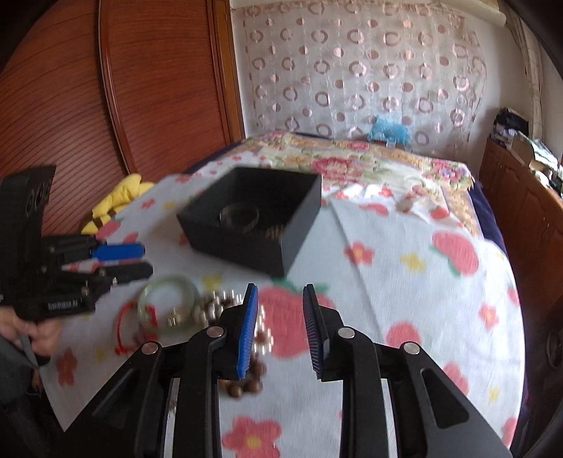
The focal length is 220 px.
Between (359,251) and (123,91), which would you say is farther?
(123,91)

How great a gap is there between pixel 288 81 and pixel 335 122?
610 mm

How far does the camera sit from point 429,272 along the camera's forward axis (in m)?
0.196

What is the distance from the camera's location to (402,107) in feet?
4.663

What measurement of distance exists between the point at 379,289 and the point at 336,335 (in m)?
0.140

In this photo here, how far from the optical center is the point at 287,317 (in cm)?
18.2

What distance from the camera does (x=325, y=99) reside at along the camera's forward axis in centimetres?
166.6

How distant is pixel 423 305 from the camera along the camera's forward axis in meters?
0.168

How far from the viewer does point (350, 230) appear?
25.6 centimetres

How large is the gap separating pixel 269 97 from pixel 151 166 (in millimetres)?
1551

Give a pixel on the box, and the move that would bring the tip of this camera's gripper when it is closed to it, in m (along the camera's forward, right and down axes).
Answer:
(303, 226), offset (0.095, 0.022, -0.048)

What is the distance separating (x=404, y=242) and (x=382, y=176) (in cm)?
82.5

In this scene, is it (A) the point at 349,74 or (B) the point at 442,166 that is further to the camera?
(A) the point at 349,74

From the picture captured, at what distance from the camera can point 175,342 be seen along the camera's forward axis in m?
0.166

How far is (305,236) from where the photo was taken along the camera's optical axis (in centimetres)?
24.5

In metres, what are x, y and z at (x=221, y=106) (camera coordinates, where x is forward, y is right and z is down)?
(1.126, -0.366, -0.805)

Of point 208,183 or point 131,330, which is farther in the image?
point 208,183

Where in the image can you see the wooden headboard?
(158,88)

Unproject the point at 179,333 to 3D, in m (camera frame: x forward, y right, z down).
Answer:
(0.173, -0.094, 0.090)
